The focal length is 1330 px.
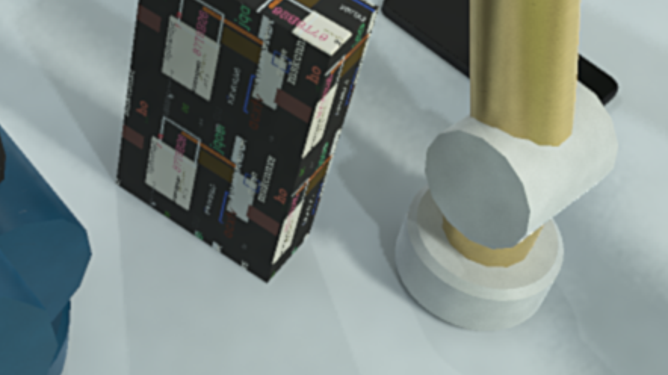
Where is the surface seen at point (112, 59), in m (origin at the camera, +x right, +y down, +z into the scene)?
(-0.128, -0.074, 0.763)

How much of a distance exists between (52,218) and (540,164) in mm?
226

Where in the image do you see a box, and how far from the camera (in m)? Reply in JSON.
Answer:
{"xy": [238, 88], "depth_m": 0.603}

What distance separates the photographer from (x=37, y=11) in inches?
30.52

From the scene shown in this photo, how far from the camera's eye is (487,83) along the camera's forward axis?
0.61 meters

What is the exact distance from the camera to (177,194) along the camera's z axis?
26.73 inches

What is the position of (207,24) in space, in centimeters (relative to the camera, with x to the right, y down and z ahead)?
(-5.6, -7.2, 58.8)

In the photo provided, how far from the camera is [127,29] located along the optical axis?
2.561 feet

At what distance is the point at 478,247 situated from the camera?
66.7cm

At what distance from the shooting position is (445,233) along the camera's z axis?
2.242 ft

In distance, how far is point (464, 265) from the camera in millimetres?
673

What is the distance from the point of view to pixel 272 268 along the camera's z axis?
0.68m
